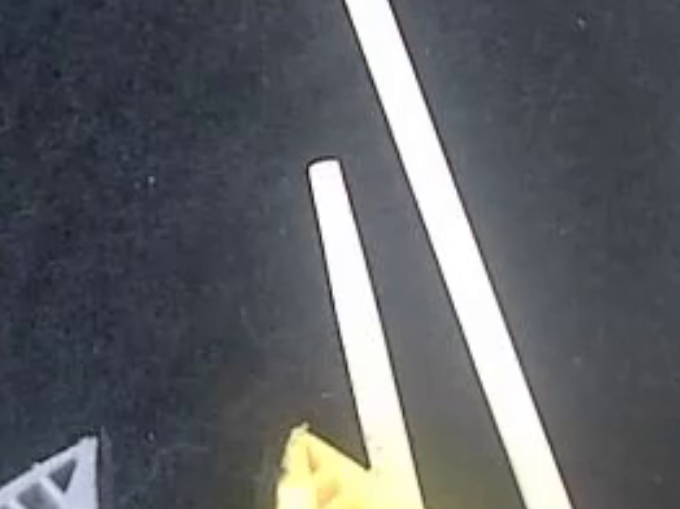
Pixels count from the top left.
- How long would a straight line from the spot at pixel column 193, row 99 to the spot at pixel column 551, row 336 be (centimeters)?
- 6.0 centimeters
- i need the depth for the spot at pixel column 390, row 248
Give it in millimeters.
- 166 millimeters
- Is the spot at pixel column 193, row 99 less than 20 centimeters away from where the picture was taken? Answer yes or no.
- yes
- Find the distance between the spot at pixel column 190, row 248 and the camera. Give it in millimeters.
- 163 millimeters
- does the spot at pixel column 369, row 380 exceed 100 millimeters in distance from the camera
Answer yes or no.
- yes
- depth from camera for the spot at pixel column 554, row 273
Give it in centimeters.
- 16.7 centimeters
